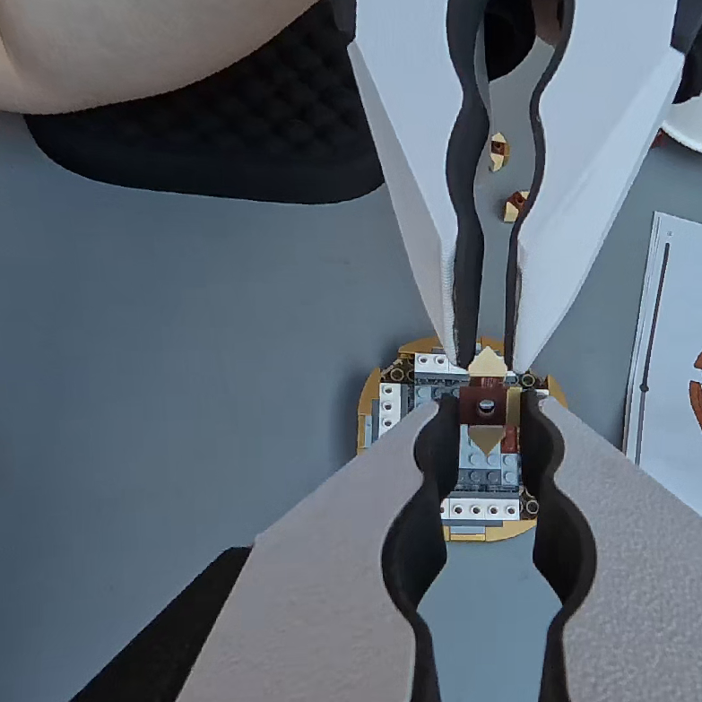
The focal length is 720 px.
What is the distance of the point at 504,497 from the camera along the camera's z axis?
0.316 metres

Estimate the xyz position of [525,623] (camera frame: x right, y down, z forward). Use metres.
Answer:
(0.081, 0.126, 0.307)

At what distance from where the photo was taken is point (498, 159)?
405 mm

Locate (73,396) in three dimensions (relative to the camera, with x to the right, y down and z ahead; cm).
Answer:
(-12.0, 2.5, 36.2)

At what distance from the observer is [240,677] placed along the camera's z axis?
0.076 meters

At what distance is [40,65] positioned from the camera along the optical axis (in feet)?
1.169

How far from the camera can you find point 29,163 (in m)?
0.416

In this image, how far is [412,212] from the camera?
14.8cm

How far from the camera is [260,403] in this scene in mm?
358

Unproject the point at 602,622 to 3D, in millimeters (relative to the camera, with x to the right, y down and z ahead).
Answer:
(29, 31, 75)

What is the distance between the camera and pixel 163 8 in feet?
1.068

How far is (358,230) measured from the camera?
39.7cm
